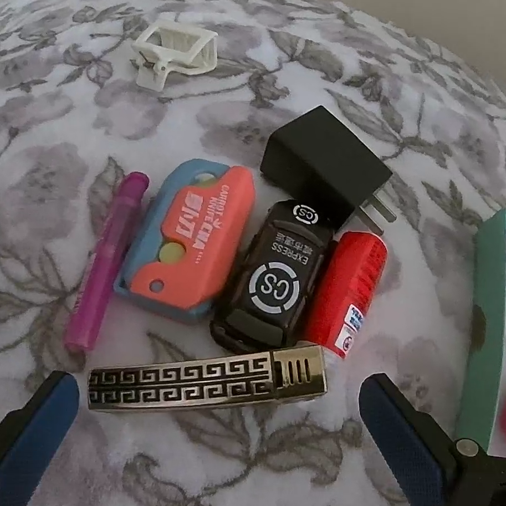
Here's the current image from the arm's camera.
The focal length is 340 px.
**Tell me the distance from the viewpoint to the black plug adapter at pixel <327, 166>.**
13.9 cm

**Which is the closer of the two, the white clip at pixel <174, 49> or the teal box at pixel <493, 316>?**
the teal box

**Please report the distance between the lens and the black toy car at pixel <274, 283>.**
11.7 cm

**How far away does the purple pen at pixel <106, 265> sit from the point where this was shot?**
13.0 cm

